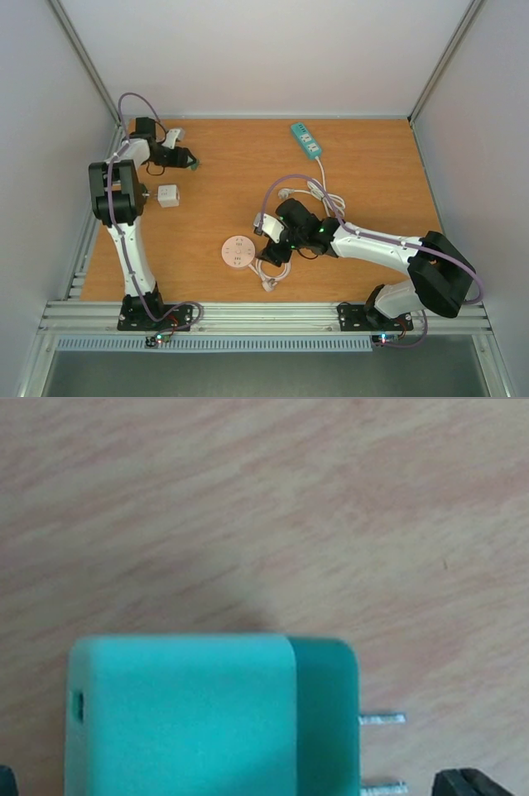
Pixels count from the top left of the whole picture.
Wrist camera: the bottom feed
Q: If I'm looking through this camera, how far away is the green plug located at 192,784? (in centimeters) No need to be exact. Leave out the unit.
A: 10
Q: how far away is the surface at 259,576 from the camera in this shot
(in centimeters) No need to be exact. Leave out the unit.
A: 13
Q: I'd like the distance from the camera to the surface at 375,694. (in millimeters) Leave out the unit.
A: 145
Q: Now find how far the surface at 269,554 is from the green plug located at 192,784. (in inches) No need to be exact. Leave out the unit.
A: 2
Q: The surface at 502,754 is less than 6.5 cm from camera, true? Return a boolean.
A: False
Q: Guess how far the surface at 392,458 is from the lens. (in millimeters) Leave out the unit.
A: 151
